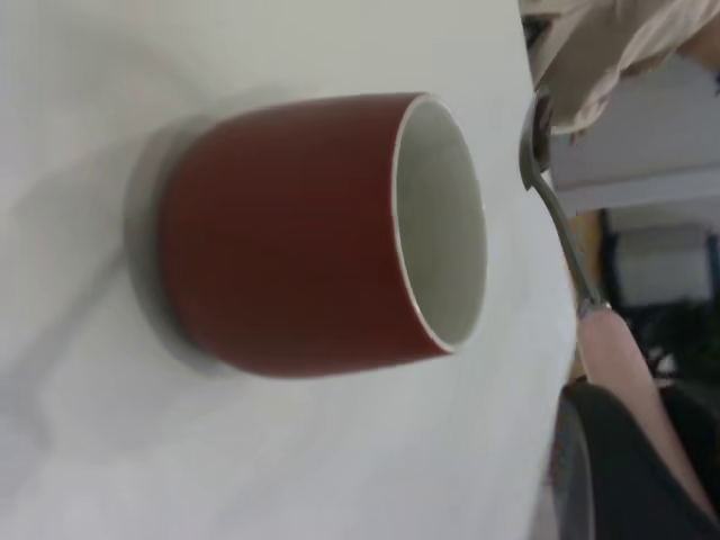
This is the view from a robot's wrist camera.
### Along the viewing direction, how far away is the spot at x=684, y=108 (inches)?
It's 60.4 in away.

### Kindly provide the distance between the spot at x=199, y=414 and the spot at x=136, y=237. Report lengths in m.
Looks like 0.065 m.

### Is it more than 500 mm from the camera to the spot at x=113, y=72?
Nope

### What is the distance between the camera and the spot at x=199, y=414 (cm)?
Depth: 23.8 cm.

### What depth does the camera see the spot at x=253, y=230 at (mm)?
196 mm from the camera.

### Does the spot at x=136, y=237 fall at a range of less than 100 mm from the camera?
Nope

